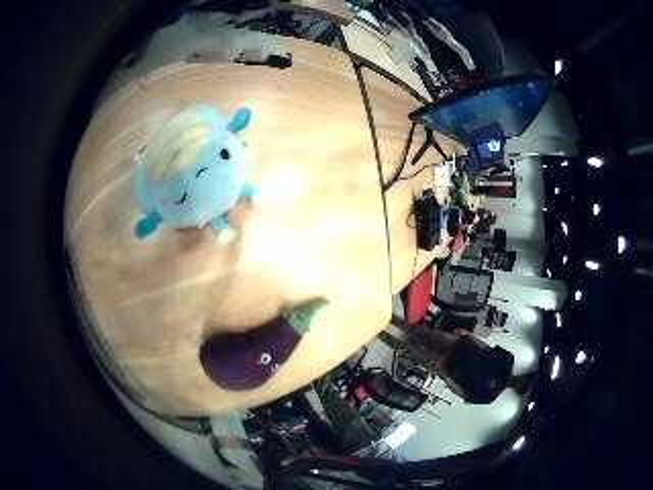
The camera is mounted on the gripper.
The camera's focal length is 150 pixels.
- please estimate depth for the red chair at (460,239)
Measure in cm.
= 171.8
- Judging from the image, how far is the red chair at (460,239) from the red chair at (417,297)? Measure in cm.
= 126.7
